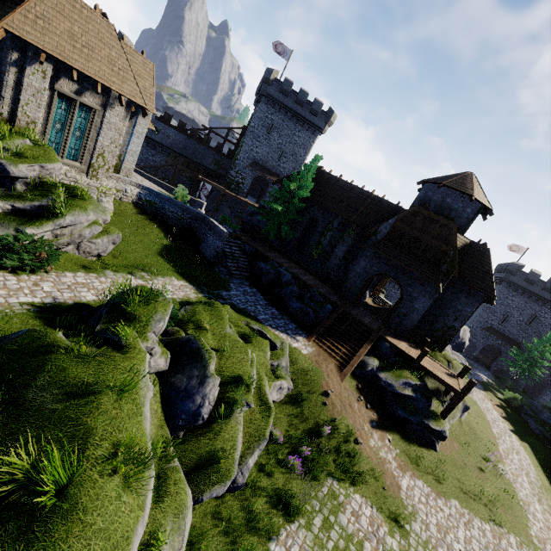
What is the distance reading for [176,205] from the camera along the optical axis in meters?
23.1

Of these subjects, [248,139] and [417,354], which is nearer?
[417,354]

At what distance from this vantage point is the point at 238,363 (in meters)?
11.5

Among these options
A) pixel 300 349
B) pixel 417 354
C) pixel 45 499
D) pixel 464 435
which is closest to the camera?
pixel 45 499

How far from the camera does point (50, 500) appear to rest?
4.29 metres

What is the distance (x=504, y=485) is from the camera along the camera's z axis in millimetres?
17766

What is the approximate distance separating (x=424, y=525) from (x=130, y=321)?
14.9 metres

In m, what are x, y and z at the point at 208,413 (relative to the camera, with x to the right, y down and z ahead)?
(-2.22, 4.60, 9.18)

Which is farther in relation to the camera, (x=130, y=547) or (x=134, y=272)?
(x=134, y=272)

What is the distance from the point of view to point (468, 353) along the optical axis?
47906 millimetres

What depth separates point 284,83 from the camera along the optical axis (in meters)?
37.9

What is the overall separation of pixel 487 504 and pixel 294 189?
83.2ft

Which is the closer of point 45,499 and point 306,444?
point 45,499

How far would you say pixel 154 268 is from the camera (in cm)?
1655

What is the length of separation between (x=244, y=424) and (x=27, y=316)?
26.2 feet

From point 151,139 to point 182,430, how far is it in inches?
1664

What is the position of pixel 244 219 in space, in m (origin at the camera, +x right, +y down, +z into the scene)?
(-3.00, -5.54, 27.05)

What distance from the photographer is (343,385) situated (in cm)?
1606

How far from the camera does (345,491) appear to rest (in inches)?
455

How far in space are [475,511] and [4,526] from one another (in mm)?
19626

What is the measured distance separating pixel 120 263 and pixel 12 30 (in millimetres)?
11147

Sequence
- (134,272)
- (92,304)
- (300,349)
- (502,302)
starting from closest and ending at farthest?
(92,304), (134,272), (300,349), (502,302)

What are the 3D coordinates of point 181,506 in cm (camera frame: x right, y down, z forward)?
(-246, 604, 720)
